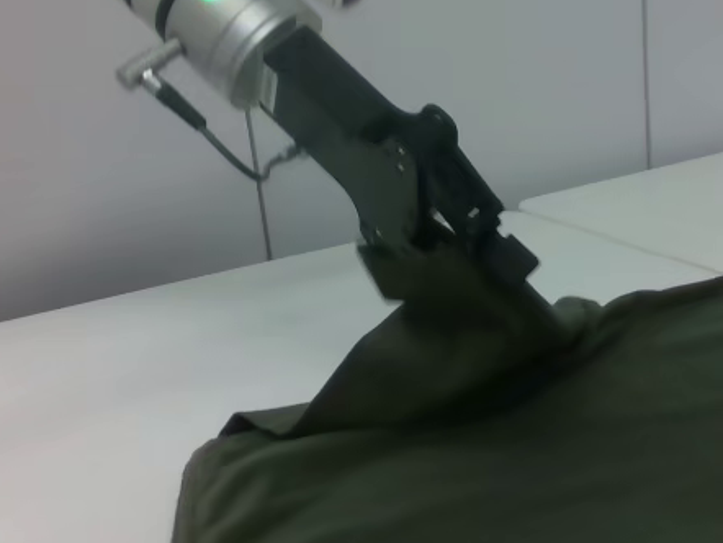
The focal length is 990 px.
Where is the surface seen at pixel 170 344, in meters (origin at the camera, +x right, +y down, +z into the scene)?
(-0.123, 0.047, 0.651)

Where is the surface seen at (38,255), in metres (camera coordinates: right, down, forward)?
(-0.256, -0.013, 0.806)

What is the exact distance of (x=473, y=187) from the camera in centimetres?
46.8

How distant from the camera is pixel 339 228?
886 millimetres

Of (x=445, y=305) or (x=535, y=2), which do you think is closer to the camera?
(x=445, y=305)

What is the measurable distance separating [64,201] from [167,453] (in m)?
0.36

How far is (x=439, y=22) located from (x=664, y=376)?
18.57 inches

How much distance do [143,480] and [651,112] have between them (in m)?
0.67

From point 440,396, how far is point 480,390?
23 mm

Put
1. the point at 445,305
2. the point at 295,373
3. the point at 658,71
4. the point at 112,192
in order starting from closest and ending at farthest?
the point at 445,305 → the point at 295,373 → the point at 112,192 → the point at 658,71

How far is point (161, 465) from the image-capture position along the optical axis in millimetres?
490

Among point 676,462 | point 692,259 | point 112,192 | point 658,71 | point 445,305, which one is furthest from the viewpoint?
point 658,71

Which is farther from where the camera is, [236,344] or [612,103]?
[612,103]

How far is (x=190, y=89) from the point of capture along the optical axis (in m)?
0.82

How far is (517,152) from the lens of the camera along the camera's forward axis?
0.93 m

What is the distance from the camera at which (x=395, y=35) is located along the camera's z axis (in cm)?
86.0

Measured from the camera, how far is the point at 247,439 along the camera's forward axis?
0.48 m

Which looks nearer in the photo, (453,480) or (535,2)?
(453,480)

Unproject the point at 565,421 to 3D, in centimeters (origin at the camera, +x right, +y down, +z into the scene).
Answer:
(9.4, 6.9, 45.8)

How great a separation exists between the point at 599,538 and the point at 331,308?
338 millimetres

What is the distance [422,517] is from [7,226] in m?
0.52

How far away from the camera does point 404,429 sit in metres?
0.47

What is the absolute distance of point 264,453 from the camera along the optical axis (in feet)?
1.49
